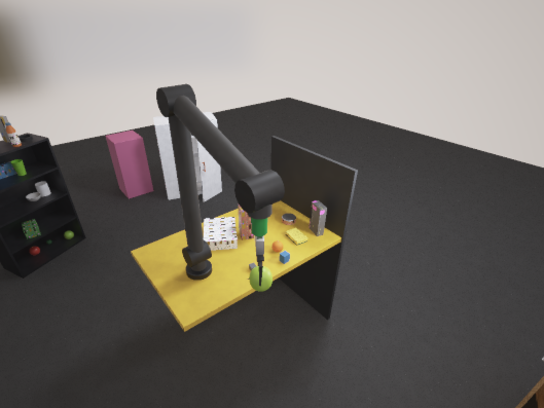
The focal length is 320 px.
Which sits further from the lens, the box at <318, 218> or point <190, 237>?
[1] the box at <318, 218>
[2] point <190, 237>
[1]

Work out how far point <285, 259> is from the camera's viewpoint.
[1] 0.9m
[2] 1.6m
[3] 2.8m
[2]

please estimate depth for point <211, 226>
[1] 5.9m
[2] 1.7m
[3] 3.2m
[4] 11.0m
[2]

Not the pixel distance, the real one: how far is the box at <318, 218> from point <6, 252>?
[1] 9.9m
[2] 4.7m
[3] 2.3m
[3]

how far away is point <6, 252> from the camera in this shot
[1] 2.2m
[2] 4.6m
[1]

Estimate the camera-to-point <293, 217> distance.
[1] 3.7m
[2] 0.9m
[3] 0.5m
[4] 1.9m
[4]

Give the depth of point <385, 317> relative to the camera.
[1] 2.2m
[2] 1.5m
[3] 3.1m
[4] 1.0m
[1]

